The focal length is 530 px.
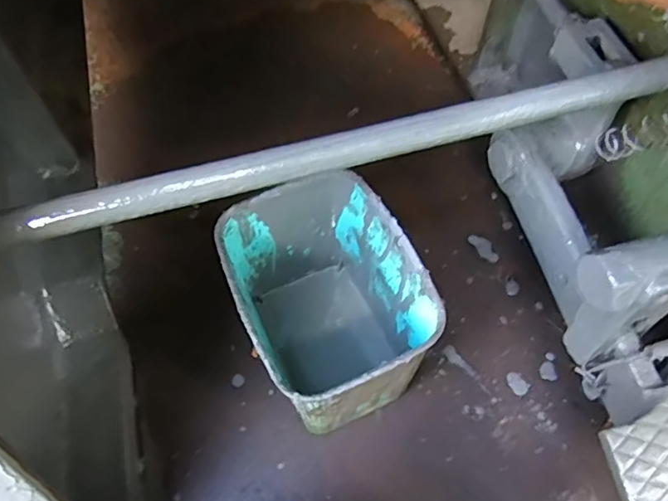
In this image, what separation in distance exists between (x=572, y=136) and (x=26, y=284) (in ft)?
1.51

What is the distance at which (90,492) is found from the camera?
42.2cm

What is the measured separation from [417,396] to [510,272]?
0.16 meters

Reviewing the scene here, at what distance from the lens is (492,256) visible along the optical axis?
21.32 inches

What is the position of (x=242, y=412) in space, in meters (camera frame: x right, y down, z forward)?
(-0.081, 0.143, 0.465)

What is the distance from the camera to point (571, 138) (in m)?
0.42

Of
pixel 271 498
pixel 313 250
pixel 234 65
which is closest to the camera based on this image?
pixel 271 498

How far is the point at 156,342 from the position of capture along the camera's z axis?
47.9 cm

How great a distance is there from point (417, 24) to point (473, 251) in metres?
0.40

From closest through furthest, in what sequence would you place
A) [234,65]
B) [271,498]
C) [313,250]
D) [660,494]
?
[660,494] < [271,498] < [313,250] < [234,65]

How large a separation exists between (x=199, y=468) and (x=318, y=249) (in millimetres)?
213

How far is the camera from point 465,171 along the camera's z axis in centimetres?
56.2

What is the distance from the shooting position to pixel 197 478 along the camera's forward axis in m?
0.44

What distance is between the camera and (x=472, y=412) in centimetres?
46.3

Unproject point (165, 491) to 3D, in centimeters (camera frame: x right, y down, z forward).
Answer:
(-13.8, 19.8, 43.2)

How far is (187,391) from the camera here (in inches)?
18.53

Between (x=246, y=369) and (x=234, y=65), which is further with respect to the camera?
(x=234, y=65)

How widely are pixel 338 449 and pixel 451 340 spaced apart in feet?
0.47

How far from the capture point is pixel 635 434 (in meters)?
0.33

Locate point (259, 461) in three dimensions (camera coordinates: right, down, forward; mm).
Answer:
(-63, 178, 445)

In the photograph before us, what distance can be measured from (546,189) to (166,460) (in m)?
0.38

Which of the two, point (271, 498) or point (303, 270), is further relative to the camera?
point (303, 270)
